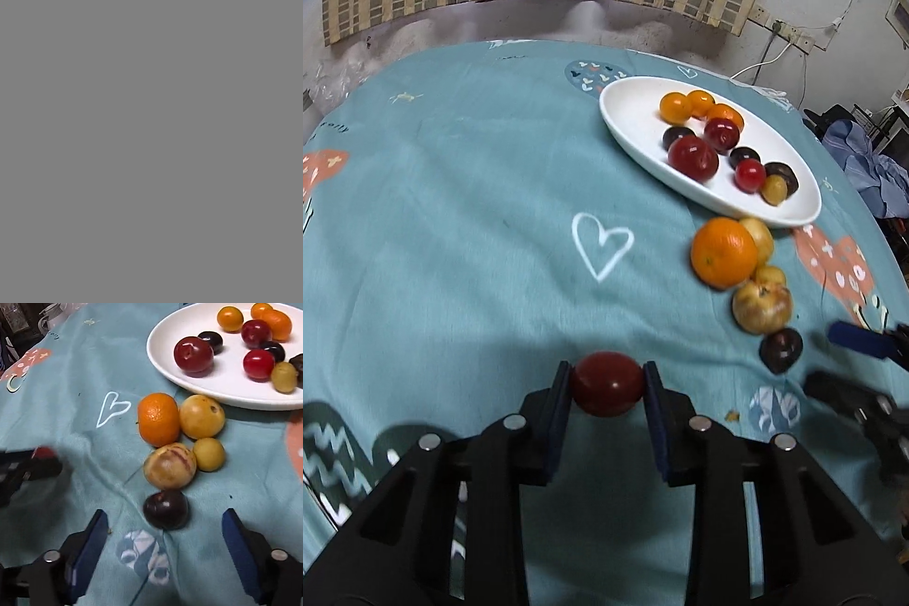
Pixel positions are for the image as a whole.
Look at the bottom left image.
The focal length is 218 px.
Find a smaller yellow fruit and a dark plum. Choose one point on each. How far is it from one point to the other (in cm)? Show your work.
Smaller yellow fruit: pixel (208, 454), depth ≈ 16.0 cm
Dark plum: pixel (166, 509), depth ≈ 14.2 cm
Difference across the image ≈ 4.8 cm
Depth difference = 16.0 - 14.2 = 1.8 cm
Straight-line distance = √(difference across the image² + depth difference²) = √(4.8² + 1.8²) = 5.1 cm
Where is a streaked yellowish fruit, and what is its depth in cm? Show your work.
Pixel: (168, 466)
Opposite edges: (144, 475), (196, 460)
Apparent span = √((196 - 144)² + (475 - 460)²) = 54 px
True span ≈ 3.9 cm
Depth = focal length × true span / apparent span = 218 × 3.9 / 54 = 15.7 cm
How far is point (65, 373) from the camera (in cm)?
30.9
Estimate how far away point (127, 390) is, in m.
0.246
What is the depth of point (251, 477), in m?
0.158
